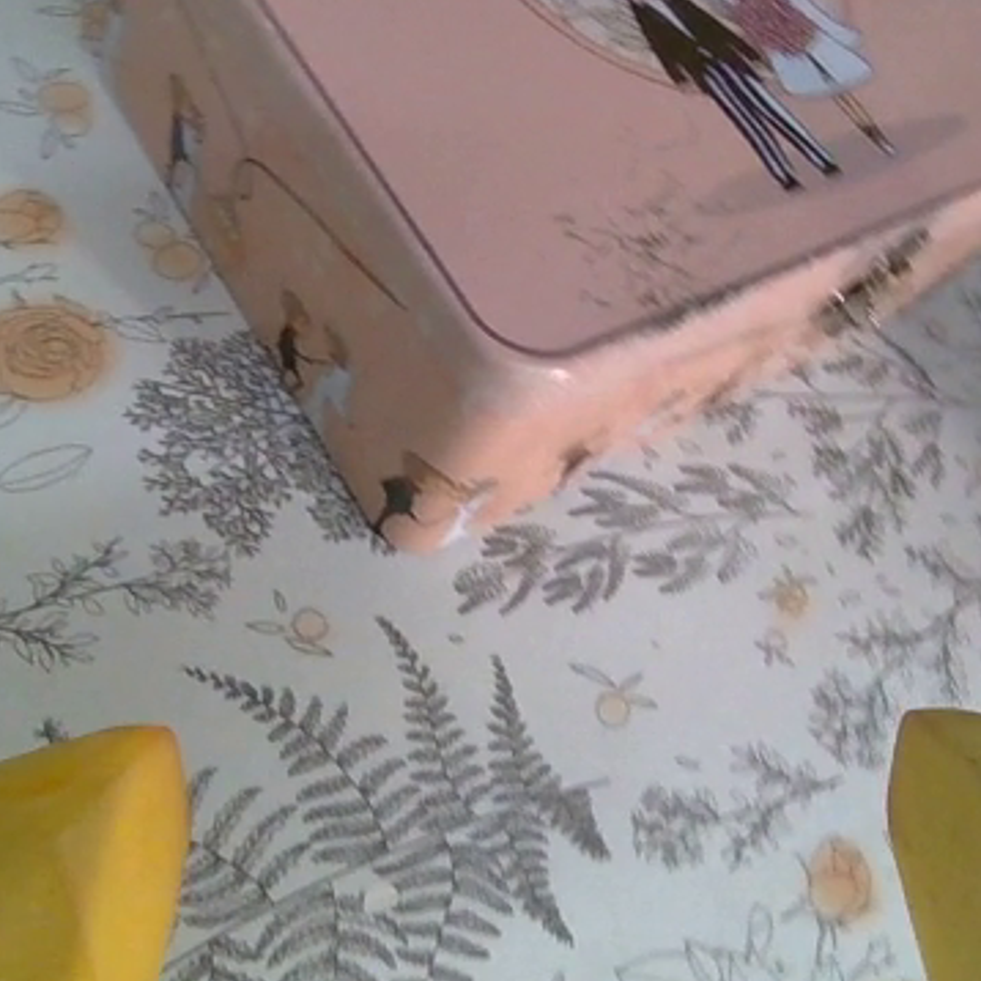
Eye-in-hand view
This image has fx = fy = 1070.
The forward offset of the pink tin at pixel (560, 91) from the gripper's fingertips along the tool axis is 16.4 cm.
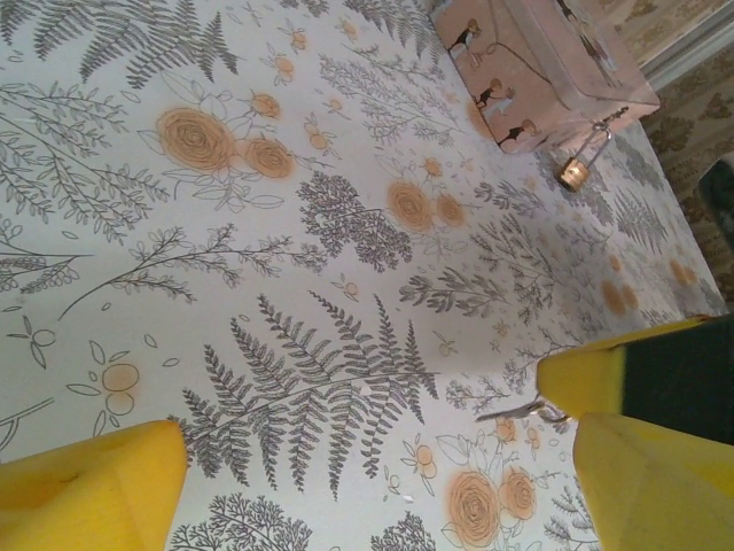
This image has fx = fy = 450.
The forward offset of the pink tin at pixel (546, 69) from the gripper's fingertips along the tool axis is 35.1 cm.
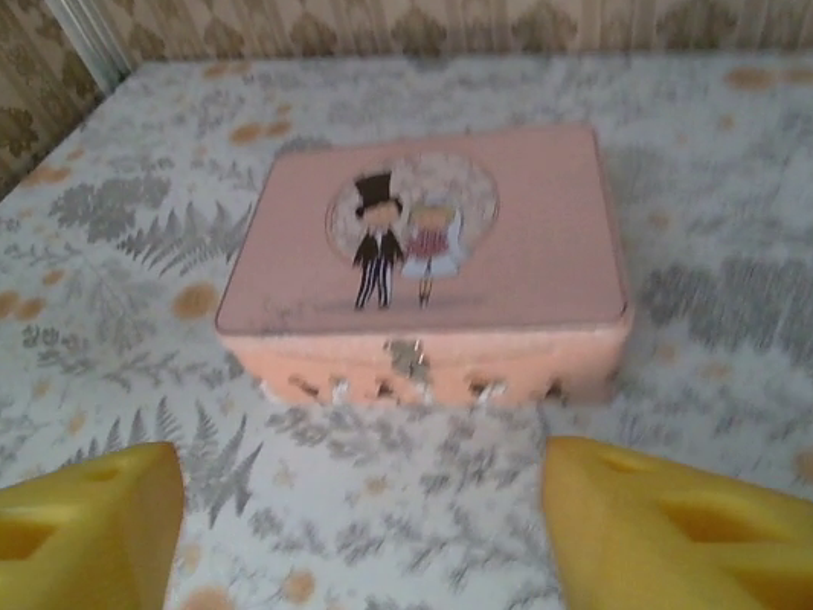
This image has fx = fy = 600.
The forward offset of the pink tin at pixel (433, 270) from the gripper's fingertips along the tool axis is 24.8 cm.
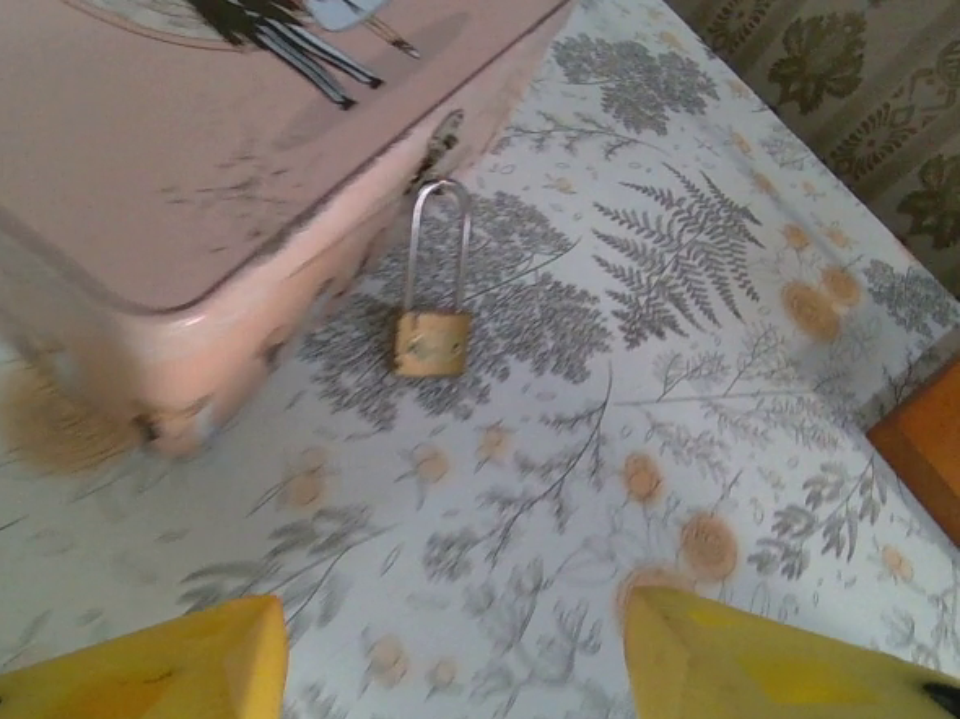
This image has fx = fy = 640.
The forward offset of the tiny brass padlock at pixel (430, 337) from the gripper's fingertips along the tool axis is 15.4 cm.
